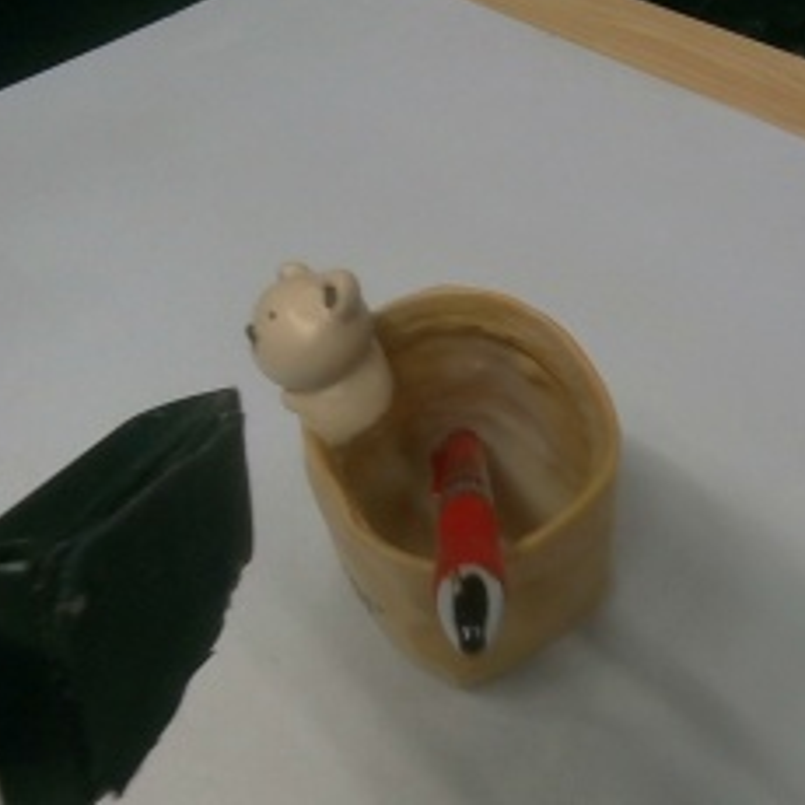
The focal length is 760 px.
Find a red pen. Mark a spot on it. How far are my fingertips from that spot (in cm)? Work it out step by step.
Where the fingertips would meet: pixel (577, 429), depth ≈ 11.2 cm
Red pen: pixel (467, 537), depth ≈ 12.8 cm
Ahead = object depth - fingertip depth = 12.8 - 11.2 = 1.6 cm
Right of the fingertips ≈ -1.7 cm
Down from the fingertips ≈ 1.9 cm
Distance = sqrt(ahead^2 + right^2 + down^2) = sqrt(1.6^2 + (-1.7)^2 + 1.9^2) = 3.0 cm
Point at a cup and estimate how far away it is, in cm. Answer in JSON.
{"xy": [554, 593], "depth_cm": 17.5}
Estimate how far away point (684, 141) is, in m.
0.36
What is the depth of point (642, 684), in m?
0.21
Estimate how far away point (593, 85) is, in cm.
39.1
